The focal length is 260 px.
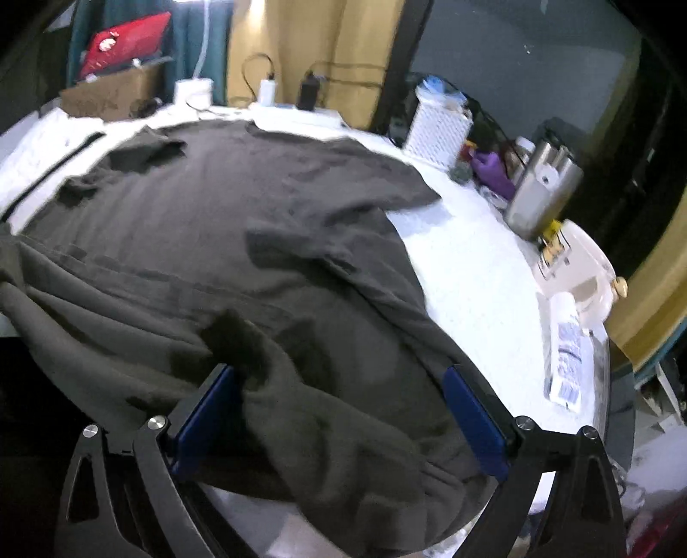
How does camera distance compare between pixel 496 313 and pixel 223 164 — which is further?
pixel 223 164

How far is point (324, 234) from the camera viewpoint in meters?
0.200

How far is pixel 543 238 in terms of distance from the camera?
0.332m

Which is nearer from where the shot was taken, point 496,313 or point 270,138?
point 496,313

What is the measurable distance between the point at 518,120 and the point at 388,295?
2.787 ft

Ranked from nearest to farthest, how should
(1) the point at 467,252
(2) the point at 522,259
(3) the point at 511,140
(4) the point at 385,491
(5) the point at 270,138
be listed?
(4) the point at 385,491, (1) the point at 467,252, (2) the point at 522,259, (5) the point at 270,138, (3) the point at 511,140

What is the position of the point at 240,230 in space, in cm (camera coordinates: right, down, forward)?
(-8.1, -5.1, 19.8)

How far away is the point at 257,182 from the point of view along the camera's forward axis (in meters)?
0.251

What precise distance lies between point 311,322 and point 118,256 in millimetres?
166

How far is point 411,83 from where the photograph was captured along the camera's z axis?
0.376 metres

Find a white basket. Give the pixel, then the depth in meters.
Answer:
(436, 128), 0.370 meters

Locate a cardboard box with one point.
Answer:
(107, 92)

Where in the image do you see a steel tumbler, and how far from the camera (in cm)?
(541, 193), 25.9 cm

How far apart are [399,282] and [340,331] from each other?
0.184 ft

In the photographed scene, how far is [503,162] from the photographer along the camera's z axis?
0.367 metres

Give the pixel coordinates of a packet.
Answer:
[566, 356]

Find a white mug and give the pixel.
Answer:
(579, 266)

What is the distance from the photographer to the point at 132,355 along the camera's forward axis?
10.9 cm

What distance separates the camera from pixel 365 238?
204 mm

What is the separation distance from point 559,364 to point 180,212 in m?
0.360

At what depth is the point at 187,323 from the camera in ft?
0.448

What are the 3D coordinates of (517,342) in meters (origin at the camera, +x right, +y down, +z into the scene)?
(0.151, 0.041, 0.189)
